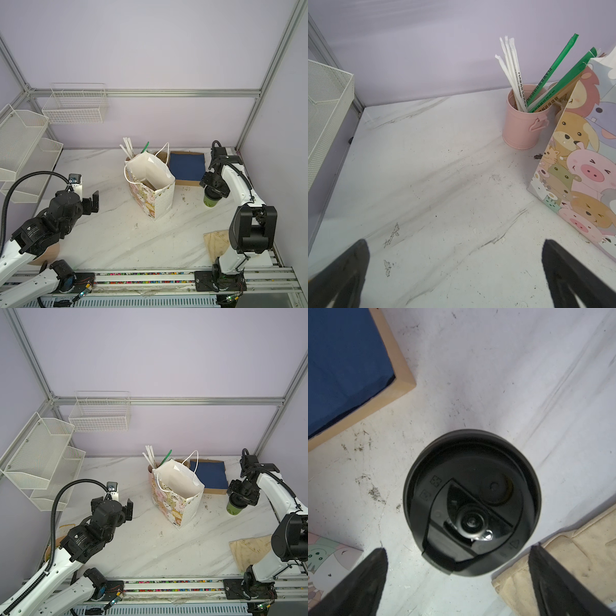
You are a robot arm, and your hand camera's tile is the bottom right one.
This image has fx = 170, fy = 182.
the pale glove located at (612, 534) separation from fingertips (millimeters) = 235
